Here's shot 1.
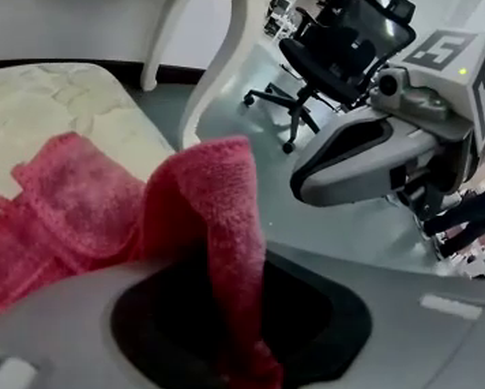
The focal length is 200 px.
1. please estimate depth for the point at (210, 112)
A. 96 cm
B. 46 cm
A
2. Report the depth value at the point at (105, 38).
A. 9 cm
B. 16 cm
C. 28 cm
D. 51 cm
D
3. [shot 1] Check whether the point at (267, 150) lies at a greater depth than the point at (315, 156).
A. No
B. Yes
B
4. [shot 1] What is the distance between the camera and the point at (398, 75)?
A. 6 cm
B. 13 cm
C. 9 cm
B
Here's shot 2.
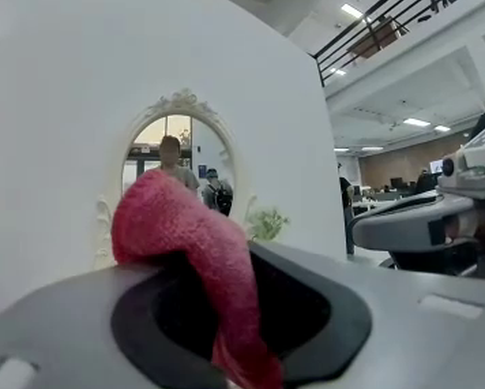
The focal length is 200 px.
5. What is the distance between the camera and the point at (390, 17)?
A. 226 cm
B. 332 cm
A
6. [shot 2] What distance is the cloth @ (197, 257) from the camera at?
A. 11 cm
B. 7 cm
B
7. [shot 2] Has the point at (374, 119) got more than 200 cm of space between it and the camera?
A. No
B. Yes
B
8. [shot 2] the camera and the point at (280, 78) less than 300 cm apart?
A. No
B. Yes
B
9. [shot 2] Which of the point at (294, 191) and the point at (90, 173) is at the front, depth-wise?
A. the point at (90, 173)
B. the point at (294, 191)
A
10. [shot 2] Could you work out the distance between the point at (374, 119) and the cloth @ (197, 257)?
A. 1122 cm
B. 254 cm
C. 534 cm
C
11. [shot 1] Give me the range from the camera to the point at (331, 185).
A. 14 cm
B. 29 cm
A
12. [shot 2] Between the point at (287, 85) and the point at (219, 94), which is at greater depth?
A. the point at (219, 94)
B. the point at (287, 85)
B
